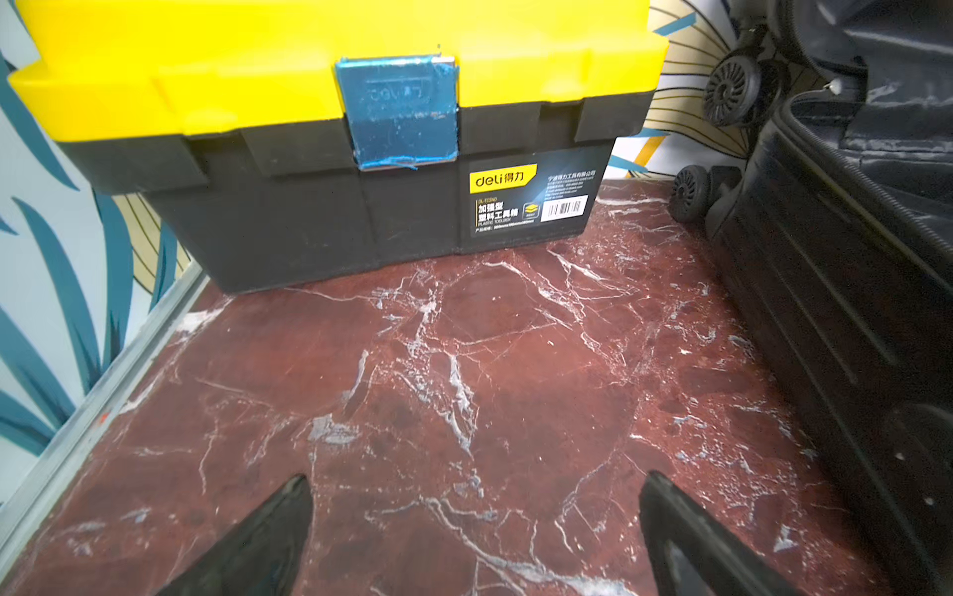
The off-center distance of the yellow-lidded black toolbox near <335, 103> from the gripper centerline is 7.8 centimetres left.
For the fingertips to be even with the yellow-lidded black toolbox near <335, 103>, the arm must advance 14.7 centimetres.
